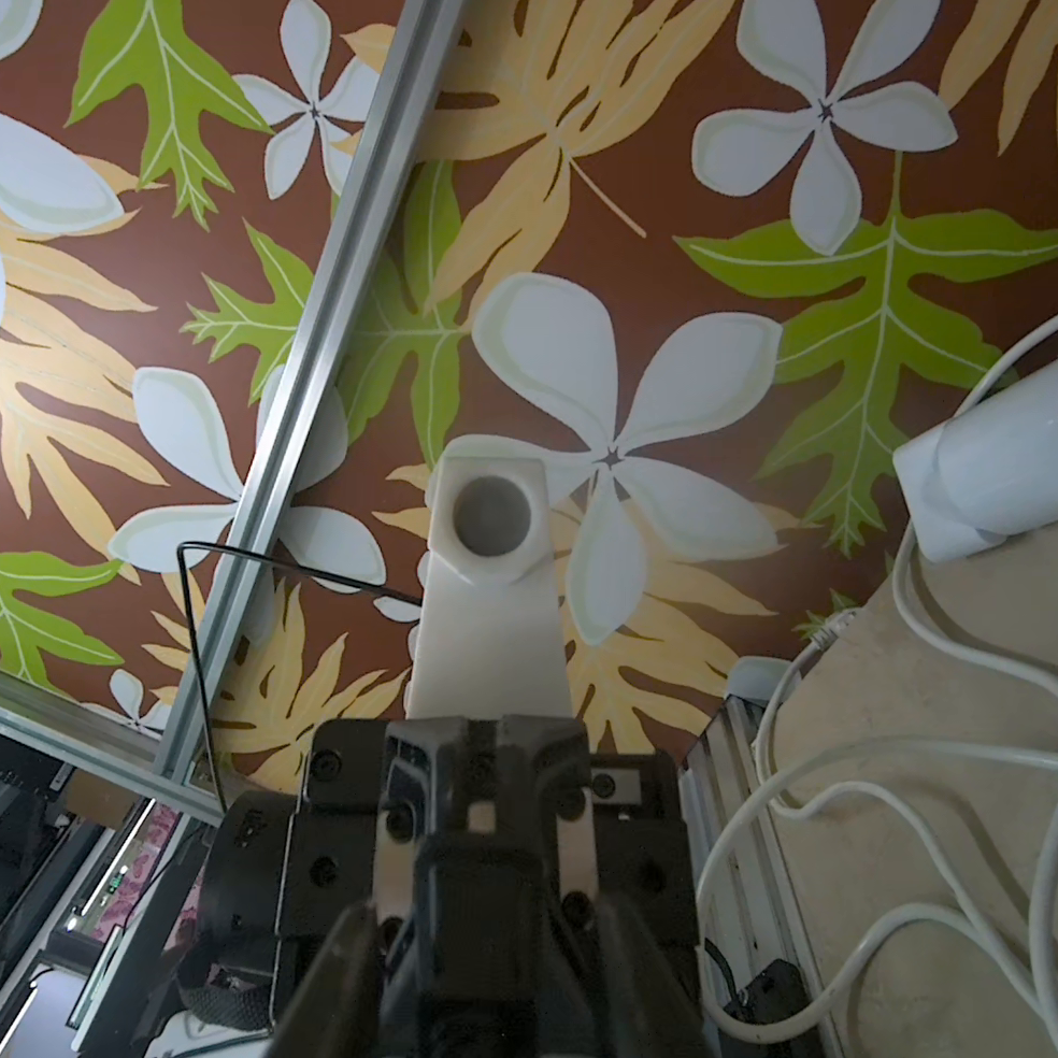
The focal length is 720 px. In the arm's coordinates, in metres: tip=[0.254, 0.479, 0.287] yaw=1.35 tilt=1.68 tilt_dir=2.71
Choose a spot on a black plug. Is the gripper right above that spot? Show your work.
Black plug: pixel (479, 959)
Spot straight below the gripper: (480, 944)
Offset right in the image ~ -0.001 m
Offset up in the image ~ 0.000 m
Image right, in the arm's axes = (cos(yaw), sin(yaw)) = (cos(1.35), sin(1.35)) = (0.219, 0.976)
Image up, in the arm's axes = (-sin(yaw), cos(yaw)) = (-0.976, 0.219)
Move = offset right * image right + offset up * image up = -0.001 * (0.219, 0.976) + 0.000 * (-0.976, 0.219) = (0.000, -0.001) m
New position = tip + move = (0.254, 0.479) + (0.000, -0.001) = (0.254, 0.478) m
Length of the move = sqrt(0.000**2 + (-0.001)**2) = 0.001 m
Lined up (within 0.02 m)? 0.001 < 0.02, so yes
